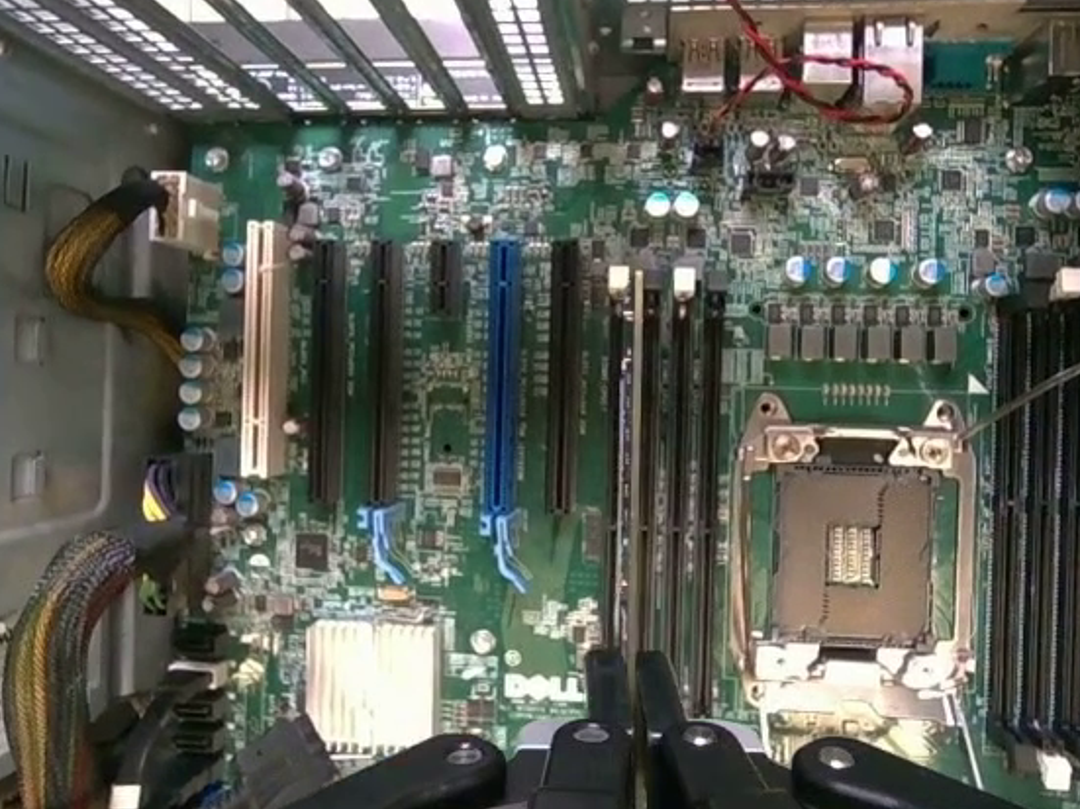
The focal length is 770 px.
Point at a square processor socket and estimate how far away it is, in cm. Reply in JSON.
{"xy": [853, 551], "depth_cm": 25.1}
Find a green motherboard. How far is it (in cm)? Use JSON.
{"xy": [432, 473], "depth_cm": 26.7}
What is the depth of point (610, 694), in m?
0.118
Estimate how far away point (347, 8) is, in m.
0.191
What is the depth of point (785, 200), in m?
0.255
